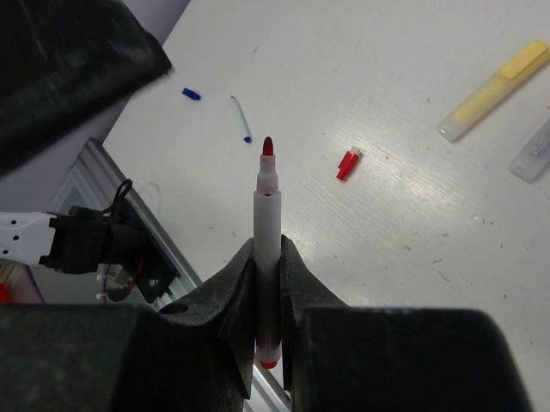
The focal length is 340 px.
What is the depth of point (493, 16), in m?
0.352
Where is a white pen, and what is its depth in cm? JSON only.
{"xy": [266, 195], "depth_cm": 10.8}
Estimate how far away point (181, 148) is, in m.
0.559
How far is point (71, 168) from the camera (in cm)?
71.4
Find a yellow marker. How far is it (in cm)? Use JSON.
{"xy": [534, 56], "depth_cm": 31.4}
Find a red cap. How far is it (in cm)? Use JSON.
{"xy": [350, 159], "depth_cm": 39.0}
